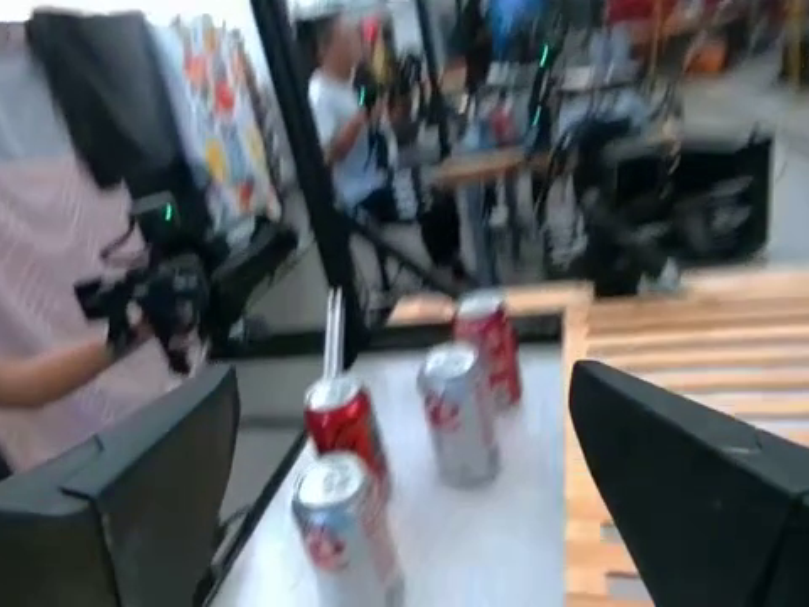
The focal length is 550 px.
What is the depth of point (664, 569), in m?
0.08
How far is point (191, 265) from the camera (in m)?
0.81
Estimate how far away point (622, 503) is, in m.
0.09
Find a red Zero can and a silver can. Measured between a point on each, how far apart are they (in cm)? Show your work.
Red Zero can: at (482, 327), depth ≈ 59.0 cm
Silver can: at (341, 515), depth ≈ 38.3 cm
Gap across the image ≈ 19.0 cm
Depth gap = 59.0 − 38.3 = 20.7 cm
Total distance = √(gap across the image² + depth gap²) = √(19.0² + 20.7²) = 28.1 cm
